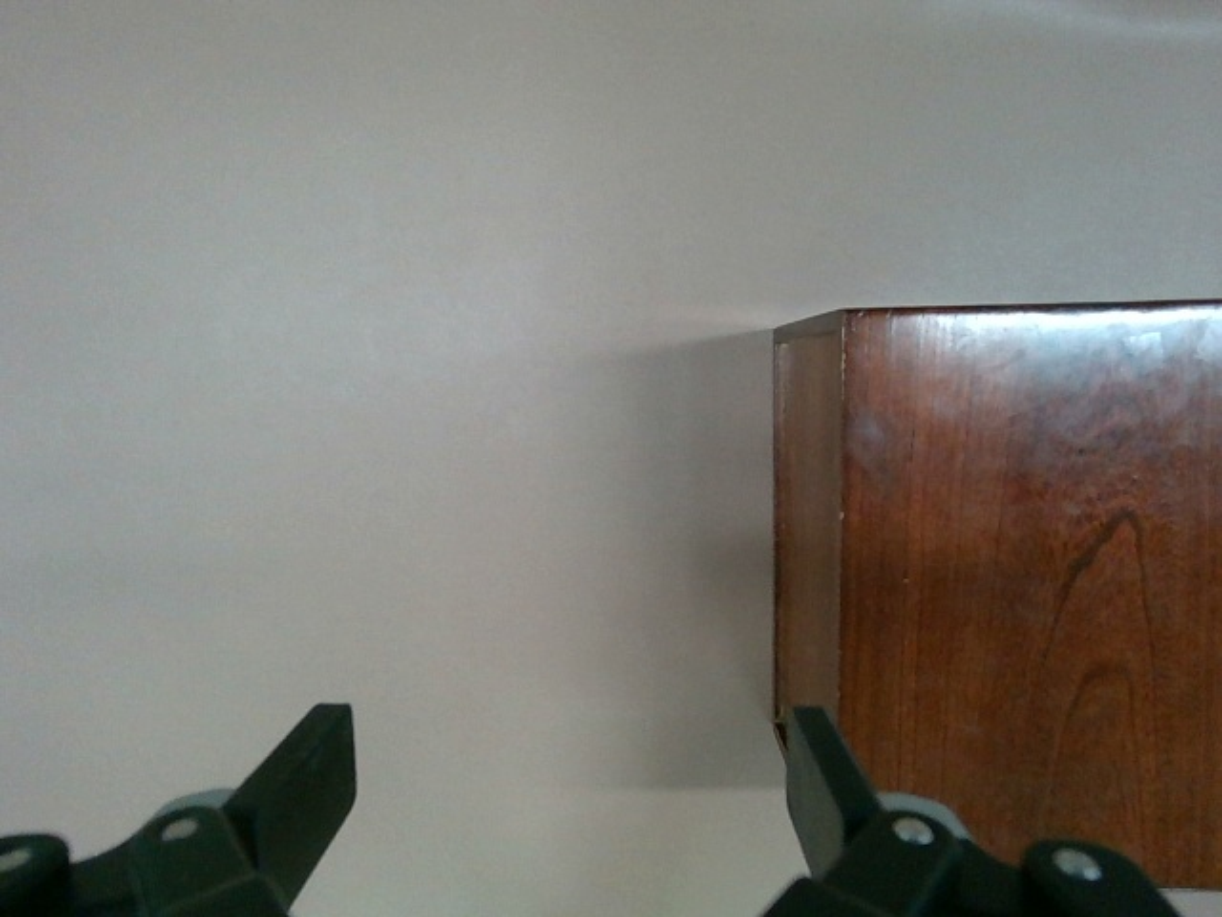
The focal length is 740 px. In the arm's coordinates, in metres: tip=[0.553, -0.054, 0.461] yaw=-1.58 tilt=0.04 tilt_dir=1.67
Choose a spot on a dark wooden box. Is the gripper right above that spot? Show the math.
Dark wooden box: pixel (999, 476)
Where the gripper would land: (625, 489)
Gap right in the picture ≈ 0.213 m
Gap up in the picture ≈ 0.031 m
Picture right, in the arm's axes = (cos(yaw), sin(yaw)) = (cos(-1.58), sin(-1.58)) = (-0.009, -1.000)
Picture up, in the arm's axes = (-sin(yaw), cos(yaw)) = (1.000, -0.009)
Move = gap right × picture right + gap up × picture up = 0.213 × (-0.009, -1.000) + 0.031 × (1.000, -0.009) = (0.029, -0.213) m
Goal = tip + move = (0.553, -0.054) + (0.029, -0.213) = (0.582, -0.267) m
Distance to move = √(0.029² + (-0.213)²) = 0.215 m
Lined up (within 0.02 m)? 0.215 ≥ 0.02, so no
